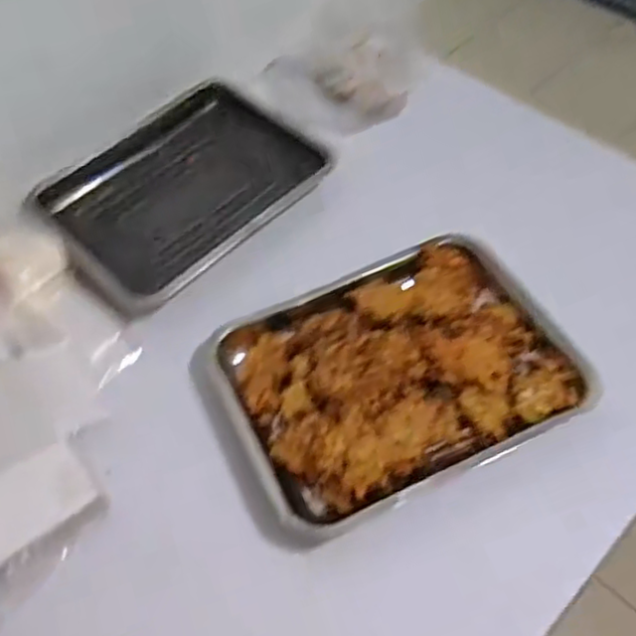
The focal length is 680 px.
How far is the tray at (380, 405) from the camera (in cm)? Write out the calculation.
Opposite edges: (243, 447), (540, 305)
True size ≈ 35.4 cm
Size in the image = √((540 - 243)² + (447 - 305)²) = 329 px
Distance = focal length · true size / size in the image = 680 · 35.4 / 329 = 73.2 cm
